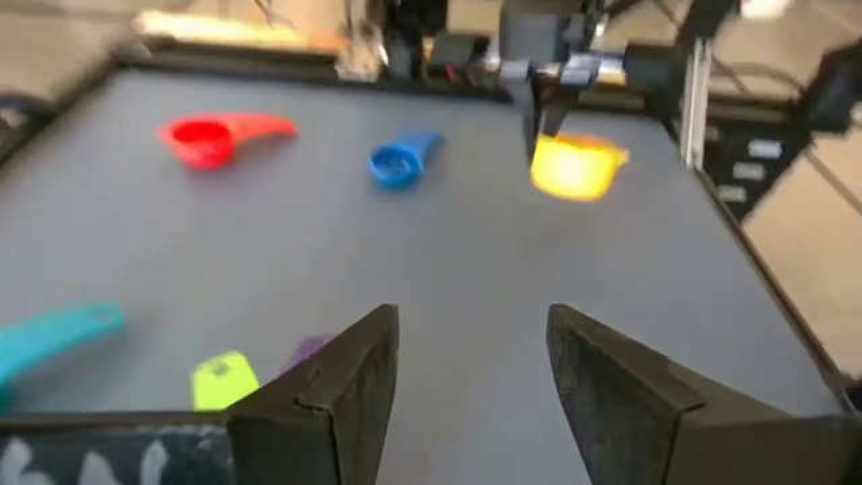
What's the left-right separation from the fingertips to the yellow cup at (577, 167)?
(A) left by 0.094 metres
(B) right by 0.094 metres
B
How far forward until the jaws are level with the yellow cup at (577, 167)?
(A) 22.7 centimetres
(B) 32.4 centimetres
A
